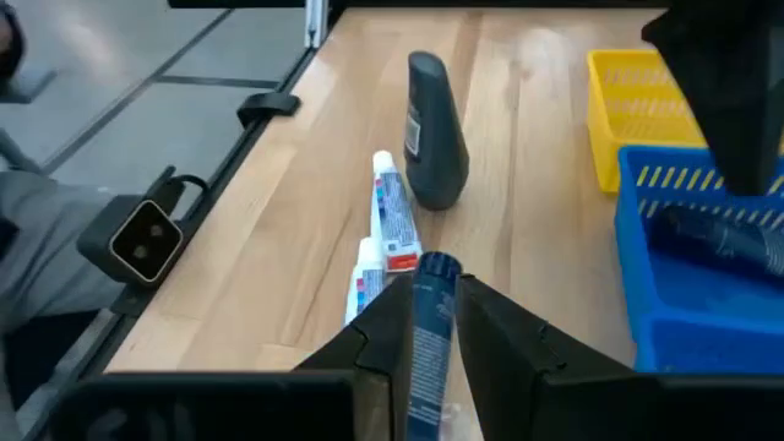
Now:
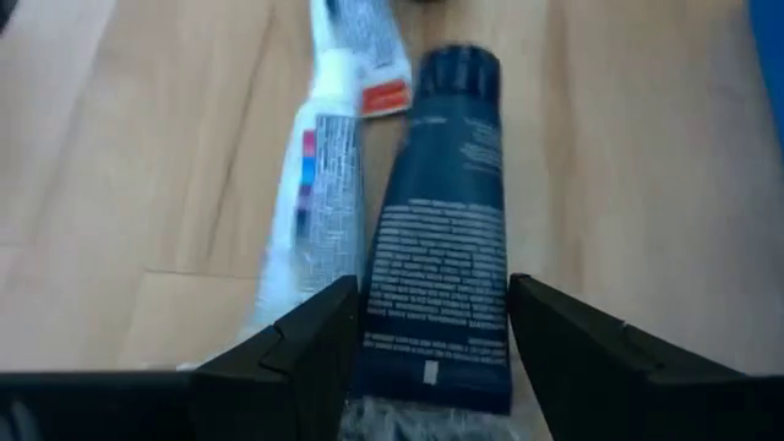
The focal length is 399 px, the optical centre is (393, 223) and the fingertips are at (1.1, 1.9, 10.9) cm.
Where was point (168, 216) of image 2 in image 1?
[280, 314]
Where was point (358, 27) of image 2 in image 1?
[395, 224]
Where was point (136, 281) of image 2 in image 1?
[259, 347]
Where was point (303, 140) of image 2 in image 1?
[356, 283]
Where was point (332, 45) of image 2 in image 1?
[380, 232]
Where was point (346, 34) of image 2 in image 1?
[388, 227]
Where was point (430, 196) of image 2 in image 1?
[421, 326]
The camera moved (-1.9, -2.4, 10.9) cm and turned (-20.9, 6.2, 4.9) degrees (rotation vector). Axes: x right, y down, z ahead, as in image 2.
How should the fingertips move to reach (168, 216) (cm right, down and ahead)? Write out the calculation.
Same point in image 1: (280, 314)
Lens distortion: small
Without the rotation = (280, 314) rotated by (20.9, -6.2, -4.9) degrees = (236, 179)
Disparity in x = 236 − 168 = 68 px
Pixels from centre = 236 − 393 = -157 px
Depth = (focal length × move right − pixels from centre × move ahead) / disparity = (399 × (-1.9) − (-157) × 10.9) / 68 = (-758.1 − (-1711.3)) / 68 = 953.2 / 68 = 14.0 cm
Right of the camera = (x − centre x) × depth / focal length = (168 − 393) × 14.0 / 399 = -7.9 cm
Down from the camera = (y − centre y) × depth / focal length = (216 − 223) × 14.0 / 399 = -0.2 cm
From the fingertips = (right, down, depth) − fingertips = (-7.9, -0.2, 14.0) − (1.1, 1.9, 10.9) = (-9.0, -2.1, 3.1) cm
Would the fingertips close on that exact spot? no
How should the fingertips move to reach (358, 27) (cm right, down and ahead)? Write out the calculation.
Same point in image 1: (395, 224)
Lens distortion: small
Without the rotation = (395, 224) rotated by (20.9, -6.2, -4.9) degrees = (343, 73)
Disparity in y = 73 − 27 = 46 px
Pixels from centre = 73 − 223 = -150 px
Depth = (focal length × move down − pixels from centre × move ahead) / disparity = (399 × (-2.4) − (-150) × 10.9) / 46 = (-957.6 − (-1635)) / 46 = 677.4 / 46 = 14.7 cm
Right of the camera = (x − centre x) × depth / focal length = (358 − 393) × 14.7 / 399 = -1.3 cm
Down from the camera = (y − centre y) × depth / focal length = (27 − 223) × 14.7 / 399 = -7.2 cm
From the fingertips = (right, down, depth) − fingertips = (-1.3, -7.2, 14.7) − (1.1, 1.9, 10.9) = (-2.4, -9.1, 3.8) cm
Would the fingertips close on that exact spot? no
